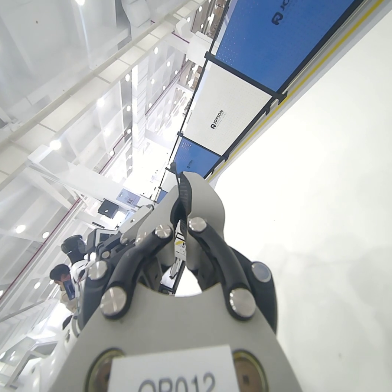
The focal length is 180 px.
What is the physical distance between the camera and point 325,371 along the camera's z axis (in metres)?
0.145

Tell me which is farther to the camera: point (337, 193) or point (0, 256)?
point (0, 256)

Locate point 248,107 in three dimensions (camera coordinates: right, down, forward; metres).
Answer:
(0.752, -1.273, 2.417)

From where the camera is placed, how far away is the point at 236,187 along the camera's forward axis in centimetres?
49.1

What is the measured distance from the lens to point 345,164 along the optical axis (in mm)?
213

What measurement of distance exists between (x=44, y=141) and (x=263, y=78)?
20.342 ft

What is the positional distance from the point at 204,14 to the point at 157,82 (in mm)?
4246

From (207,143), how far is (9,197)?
655.9 cm

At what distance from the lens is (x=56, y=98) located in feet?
18.869

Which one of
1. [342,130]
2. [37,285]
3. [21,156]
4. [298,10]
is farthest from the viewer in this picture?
[37,285]

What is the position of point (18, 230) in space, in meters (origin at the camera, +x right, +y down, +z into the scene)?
(-6.499, 1.263, 5.657)

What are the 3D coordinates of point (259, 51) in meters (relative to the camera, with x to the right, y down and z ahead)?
(0.697, -1.606, 1.837)

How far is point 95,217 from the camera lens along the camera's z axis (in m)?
7.280

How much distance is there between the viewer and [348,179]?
0.201 meters

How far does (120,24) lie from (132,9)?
2.753ft

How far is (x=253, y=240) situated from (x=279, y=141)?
23.0 centimetres

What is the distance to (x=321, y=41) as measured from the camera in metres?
1.682

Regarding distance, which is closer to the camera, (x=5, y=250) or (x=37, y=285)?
(x=5, y=250)

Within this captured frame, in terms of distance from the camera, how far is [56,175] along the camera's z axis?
4.892 metres

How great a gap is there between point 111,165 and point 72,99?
296.6 centimetres

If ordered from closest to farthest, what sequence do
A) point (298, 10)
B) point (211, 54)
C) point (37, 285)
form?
1. point (298, 10)
2. point (211, 54)
3. point (37, 285)

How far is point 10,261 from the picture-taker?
5864 millimetres

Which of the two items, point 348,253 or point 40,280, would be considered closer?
point 348,253
